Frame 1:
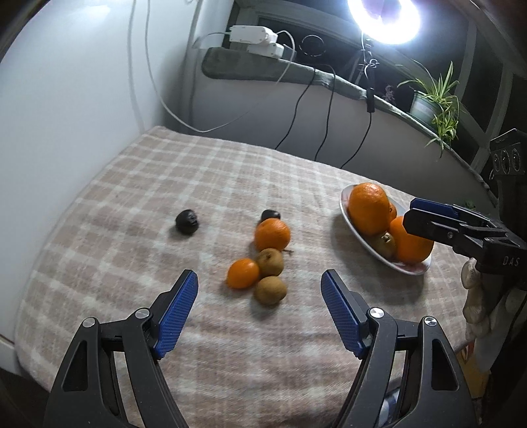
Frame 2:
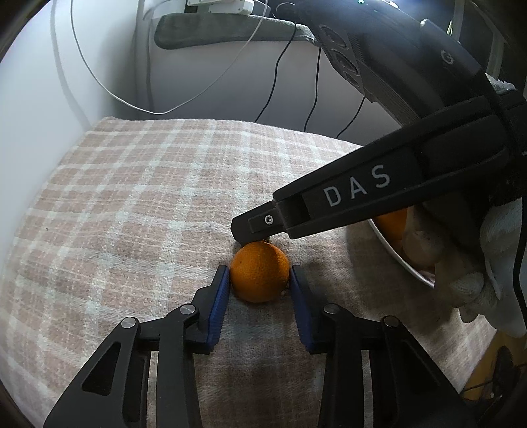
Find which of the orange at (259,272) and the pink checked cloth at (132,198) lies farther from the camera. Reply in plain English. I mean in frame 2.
The pink checked cloth is the more distant one.
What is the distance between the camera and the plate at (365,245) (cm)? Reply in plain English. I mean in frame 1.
The camera is 20.4 cm from the plate at (365,245).
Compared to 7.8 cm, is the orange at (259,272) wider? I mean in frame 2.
No
